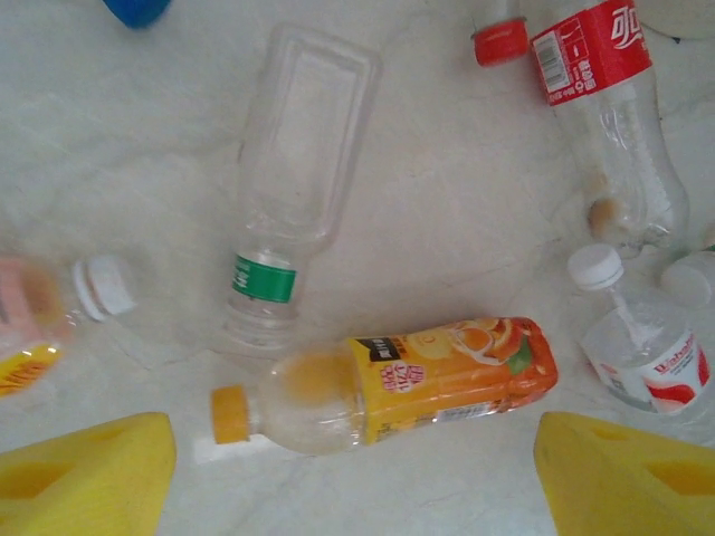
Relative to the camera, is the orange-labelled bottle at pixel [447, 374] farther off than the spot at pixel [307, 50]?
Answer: Yes.
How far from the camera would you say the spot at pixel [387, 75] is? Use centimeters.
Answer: Around 27.7 cm.
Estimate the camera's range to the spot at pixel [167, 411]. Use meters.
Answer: That's 0.263 m.
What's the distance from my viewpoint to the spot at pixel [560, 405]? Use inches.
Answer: Roughly 13.7 in from the viewpoint.
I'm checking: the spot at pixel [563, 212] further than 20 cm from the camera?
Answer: Yes.
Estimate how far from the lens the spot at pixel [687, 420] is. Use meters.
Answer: Depth: 0.389 m.
